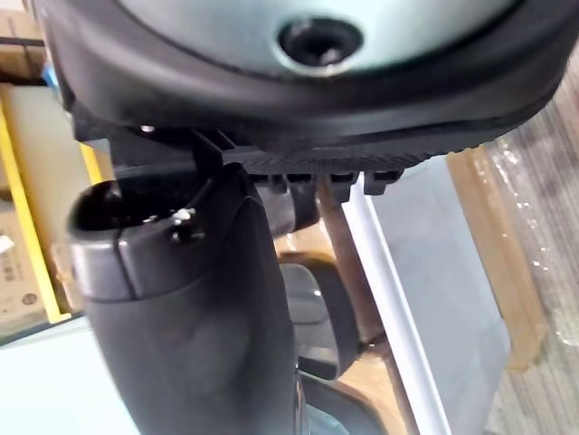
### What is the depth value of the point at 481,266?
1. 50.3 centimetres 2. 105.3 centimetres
1

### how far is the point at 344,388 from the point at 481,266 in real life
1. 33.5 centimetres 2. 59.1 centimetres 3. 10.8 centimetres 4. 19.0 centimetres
1

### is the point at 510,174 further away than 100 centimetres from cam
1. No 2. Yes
1

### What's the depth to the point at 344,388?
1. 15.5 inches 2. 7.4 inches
1

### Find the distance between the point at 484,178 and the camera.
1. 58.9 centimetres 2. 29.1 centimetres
1

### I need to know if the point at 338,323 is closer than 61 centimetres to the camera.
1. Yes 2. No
1

